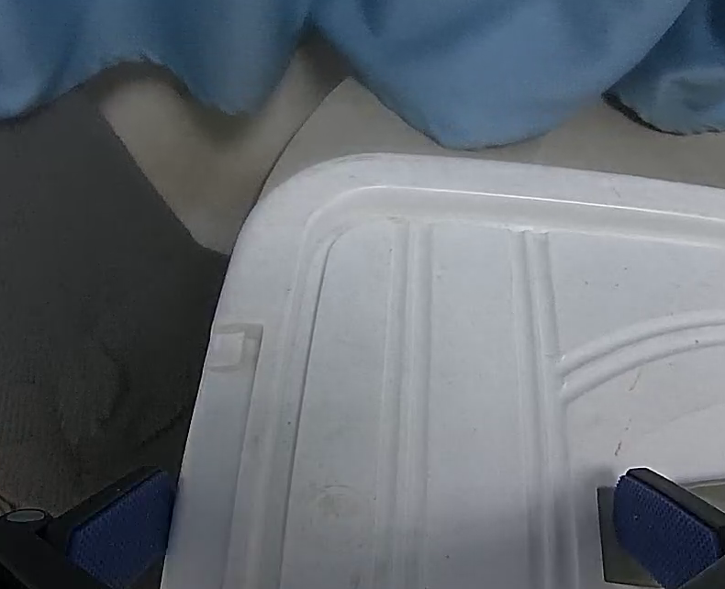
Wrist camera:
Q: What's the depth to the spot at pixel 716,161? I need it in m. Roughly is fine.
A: About 0.66 m
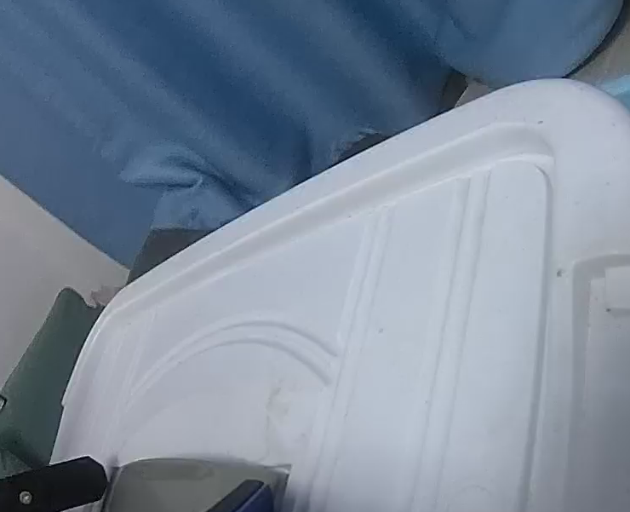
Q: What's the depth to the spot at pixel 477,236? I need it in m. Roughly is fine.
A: About 0.15 m
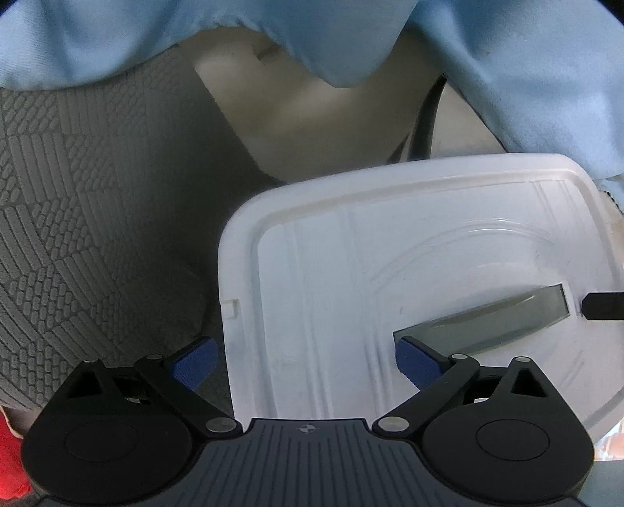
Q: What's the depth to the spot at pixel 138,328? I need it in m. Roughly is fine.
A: About 0.30 m
